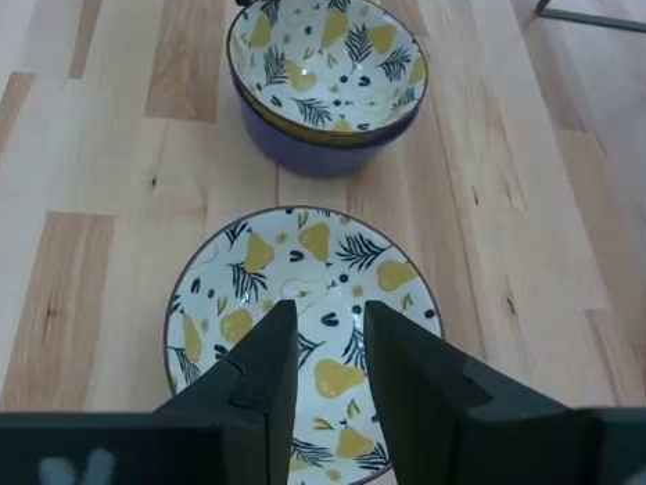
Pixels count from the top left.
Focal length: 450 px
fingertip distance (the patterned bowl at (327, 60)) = 0.240 m
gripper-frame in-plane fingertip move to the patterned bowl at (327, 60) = right: 0.016 m / up: 0.061 m
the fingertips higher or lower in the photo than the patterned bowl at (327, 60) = lower
